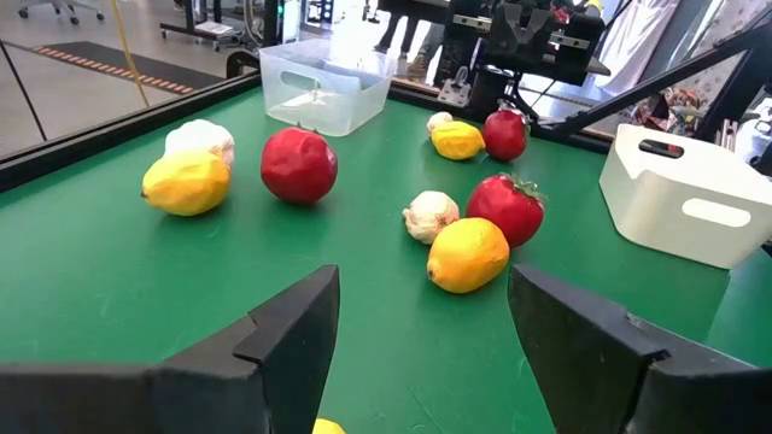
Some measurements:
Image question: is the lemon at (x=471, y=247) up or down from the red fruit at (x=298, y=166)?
down
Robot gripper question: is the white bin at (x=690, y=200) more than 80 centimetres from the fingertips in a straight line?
no
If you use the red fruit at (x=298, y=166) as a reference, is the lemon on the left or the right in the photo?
right
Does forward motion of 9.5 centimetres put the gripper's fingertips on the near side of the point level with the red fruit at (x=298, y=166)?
yes
